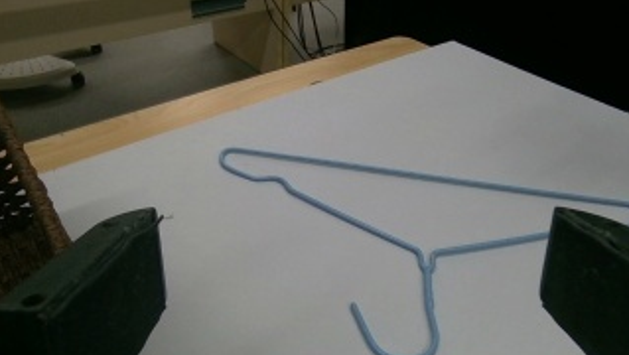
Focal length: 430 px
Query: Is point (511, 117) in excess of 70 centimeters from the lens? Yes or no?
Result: no
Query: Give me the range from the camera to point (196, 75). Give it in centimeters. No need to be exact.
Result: 185 centimeters
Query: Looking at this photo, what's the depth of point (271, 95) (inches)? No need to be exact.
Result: 22 inches
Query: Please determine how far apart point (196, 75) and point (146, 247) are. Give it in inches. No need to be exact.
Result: 74 inches
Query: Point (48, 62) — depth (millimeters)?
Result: 1668 millimeters
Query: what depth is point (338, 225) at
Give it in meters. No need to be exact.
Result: 0.36 meters
